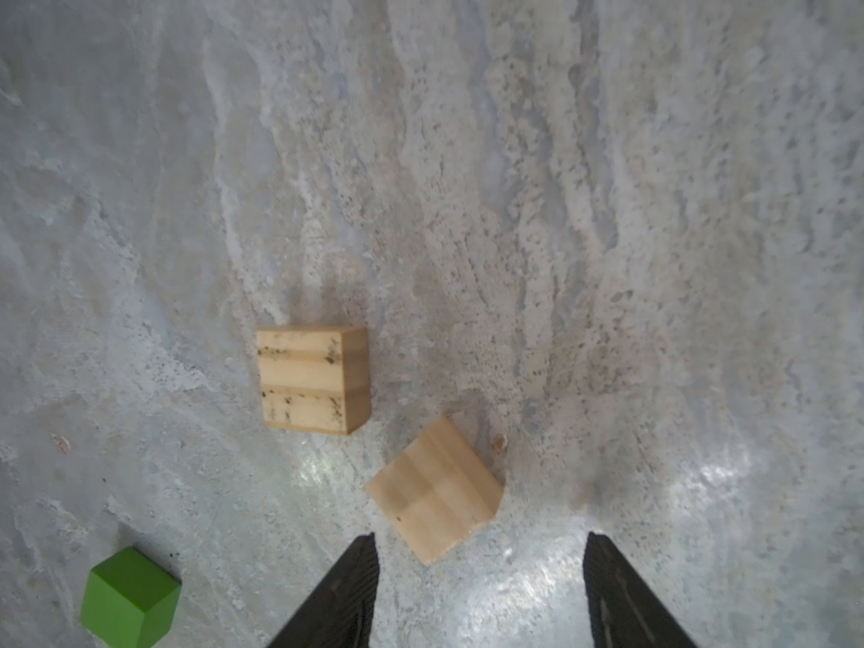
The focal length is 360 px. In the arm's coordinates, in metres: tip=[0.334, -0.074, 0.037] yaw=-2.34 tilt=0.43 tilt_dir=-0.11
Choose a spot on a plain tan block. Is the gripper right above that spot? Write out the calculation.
Plain tan block: at (436, 487)
Spot straight below the gripper: (483, 534)
Offset right in the picture: about -0.014 m
Offset up in the picture: about 0.012 m
Picture right, in the arm's axes = (cos(yaw), sin(yaw)) = (cos(-2.34), sin(-2.34)) = (-0.696, -0.718)
Picture up, in the arm's axes = (-sin(yaw), cos(yaw)) = (0.718, -0.696)
Move = offset right * picture right + offset up * picture up = -0.014 * (-0.696, -0.718) + 0.012 * (0.718, -0.696) = (0.018, 0.002) m
Target = tip + move = (0.334, -0.074) + (0.018, 0.002) = (0.352, -0.072) m
Length of the move = sqrt(0.018^2 + 0.002^2) = 0.018 m
Lined up (within 0.02 m)? 0.018 < 0.02, so yes
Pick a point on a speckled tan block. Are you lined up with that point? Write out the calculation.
Speckled tan block: at (312, 378)
Spot straight below the gripper: (483, 534)
Offset right in the picture: about -0.052 m
Offset up in the picture: about 0.039 m
Picture right, in the arm's axes = (cos(yaw), sin(yaw)) = (cos(-2.34), sin(-2.34)) = (-0.696, -0.718)
Picture up, in the arm's axes = (-sin(yaw), cos(yaw)) = (0.718, -0.696)
Move = offset right * picture right + offset up * picture up = -0.052 * (-0.696, -0.718) + 0.039 * (0.718, -0.696) = (0.064, 0.010) m
Target = tip + move = (0.334, -0.074) + (0.064, 0.010) = (0.398, -0.064) m
Length of the move = sqrt(0.064^2 + 0.010^2) = 0.065 m
Lined up (within 0.02 m)? 0.065 >= 0.02, so no
